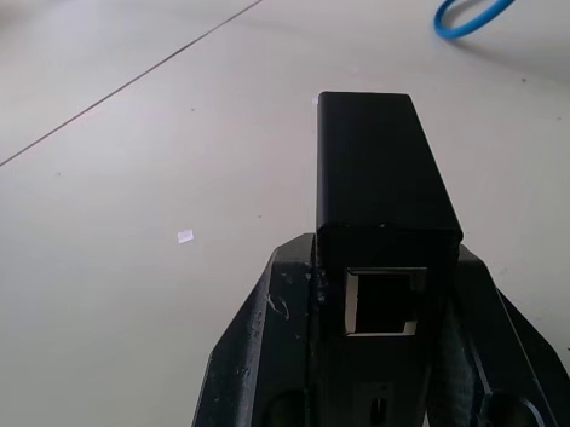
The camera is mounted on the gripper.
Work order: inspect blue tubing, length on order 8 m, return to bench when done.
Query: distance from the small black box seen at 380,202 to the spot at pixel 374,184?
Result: About 5 millimeters.
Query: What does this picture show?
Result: A black, box-like part with a square opening sits between black gripper fingers above a pale surface, with part of a blue curved object at the top right.
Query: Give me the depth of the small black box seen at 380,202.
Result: About 72 millimeters.
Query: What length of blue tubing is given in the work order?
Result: 8 m
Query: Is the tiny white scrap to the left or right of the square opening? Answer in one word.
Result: Left
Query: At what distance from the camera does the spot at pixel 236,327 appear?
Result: About 70 millimeters.
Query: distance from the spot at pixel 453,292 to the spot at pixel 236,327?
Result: About 33 millimeters.
